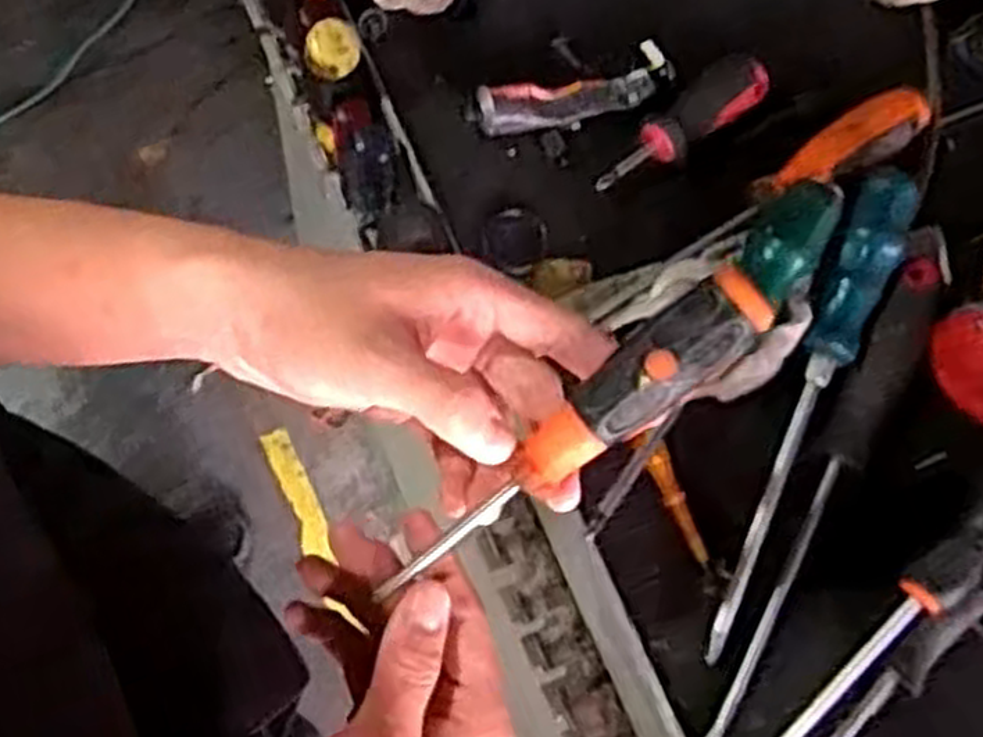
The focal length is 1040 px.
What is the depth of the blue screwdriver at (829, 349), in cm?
47.4
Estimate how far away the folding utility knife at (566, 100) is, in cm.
53.5
